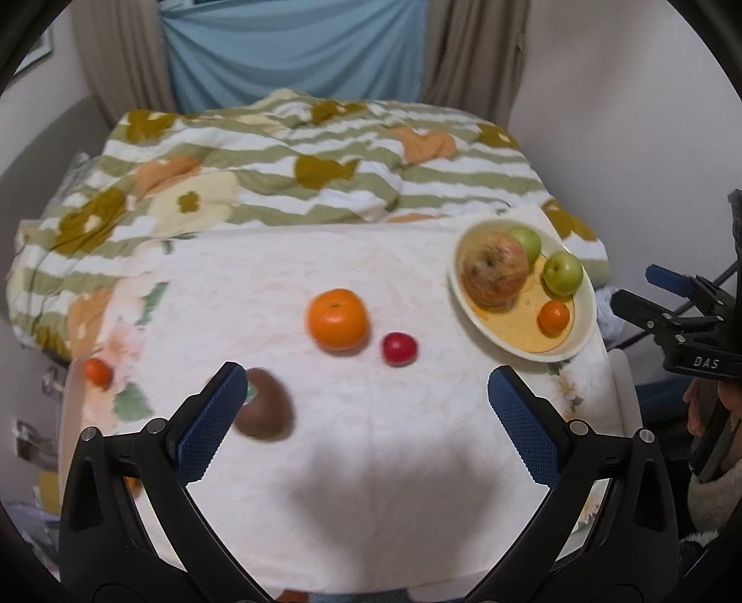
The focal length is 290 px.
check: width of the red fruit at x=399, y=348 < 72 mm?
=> yes
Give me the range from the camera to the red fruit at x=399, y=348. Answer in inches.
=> about 9.9 in
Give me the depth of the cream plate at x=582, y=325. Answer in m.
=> about 0.265 m
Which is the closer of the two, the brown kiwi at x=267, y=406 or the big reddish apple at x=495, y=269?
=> the brown kiwi
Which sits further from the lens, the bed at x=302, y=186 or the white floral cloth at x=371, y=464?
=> the bed
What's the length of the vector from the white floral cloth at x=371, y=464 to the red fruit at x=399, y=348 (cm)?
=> about 10.8 cm
